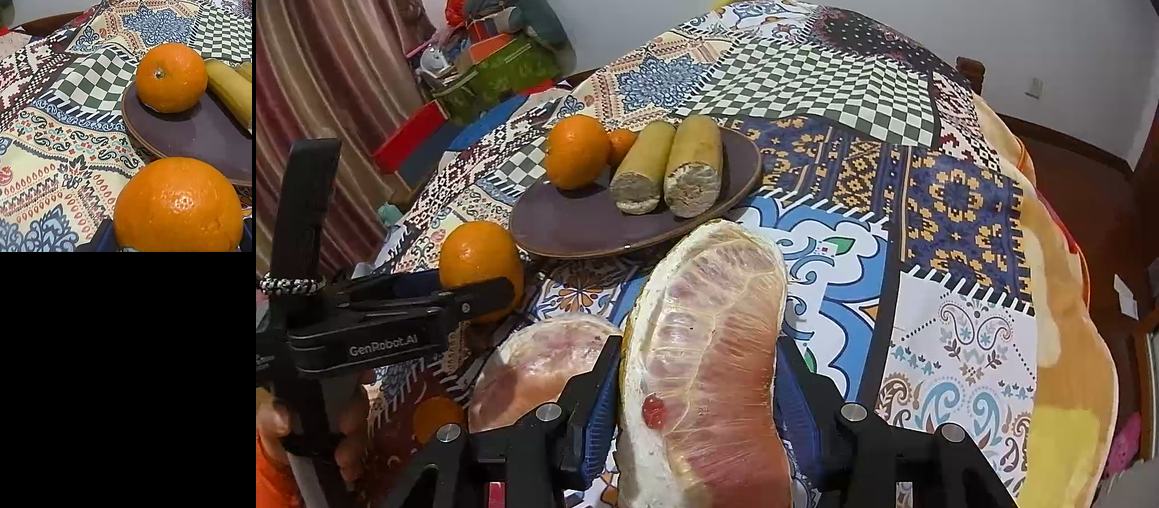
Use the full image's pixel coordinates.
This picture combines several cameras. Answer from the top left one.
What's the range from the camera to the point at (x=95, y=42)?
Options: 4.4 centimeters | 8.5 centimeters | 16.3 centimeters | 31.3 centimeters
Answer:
31.3 centimeters
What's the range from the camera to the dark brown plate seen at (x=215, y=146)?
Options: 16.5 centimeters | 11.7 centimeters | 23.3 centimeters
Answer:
16.5 centimeters
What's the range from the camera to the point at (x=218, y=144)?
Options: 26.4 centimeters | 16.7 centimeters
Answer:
16.7 centimeters
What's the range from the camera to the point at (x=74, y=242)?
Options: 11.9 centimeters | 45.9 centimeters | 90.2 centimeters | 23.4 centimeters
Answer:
11.9 centimeters
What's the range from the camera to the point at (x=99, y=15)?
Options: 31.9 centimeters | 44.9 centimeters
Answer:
31.9 centimeters
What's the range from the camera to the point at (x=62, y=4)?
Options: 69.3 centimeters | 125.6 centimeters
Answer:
125.6 centimeters
